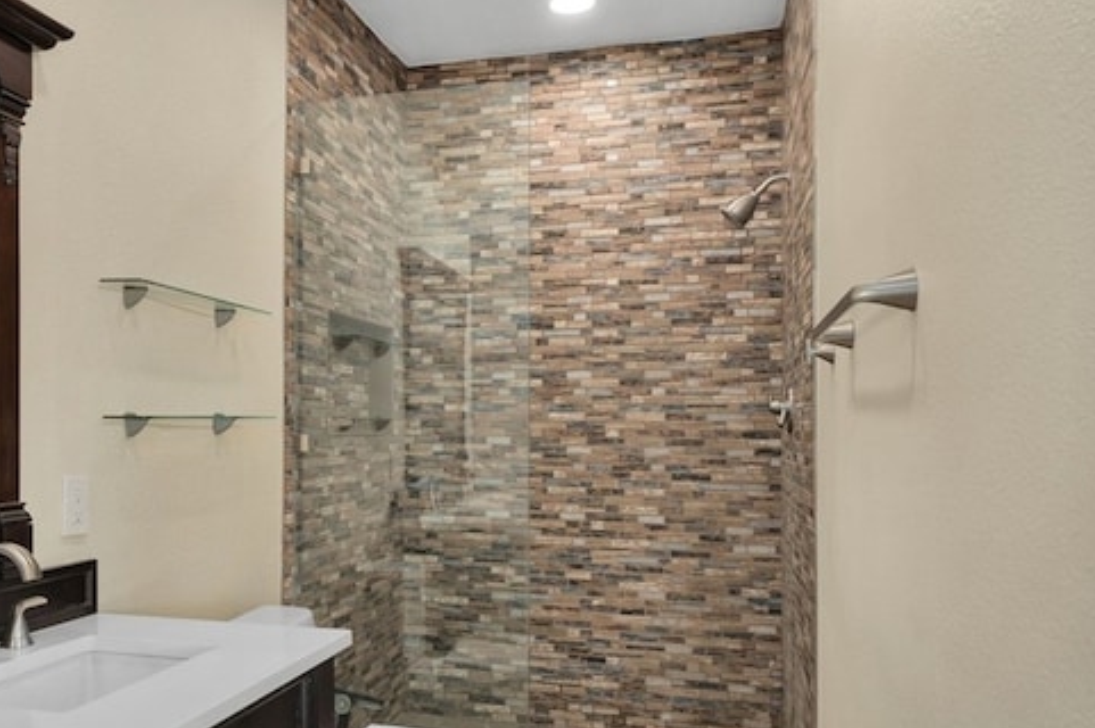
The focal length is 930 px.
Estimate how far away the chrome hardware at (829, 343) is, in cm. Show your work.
Edges: (812, 357), (854, 326)
Physical size ~ 9.7 cm
Size in the image = sqrt((854 - 812)**2 + (357 - 326)**2) = 52 px
Depth = focal length * physical size / size in the image = 930 * 9.7 / 52 = 173.5 cm
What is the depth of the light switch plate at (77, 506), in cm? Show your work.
Edges: (75, 475), (75, 536)
Physical size ~ 12.6 cm
Size in the image = 536 - 475 = 61 px
Depth = focal length * physical size / size in the image = 930 * 12.6 / 61 = 192.1 cm
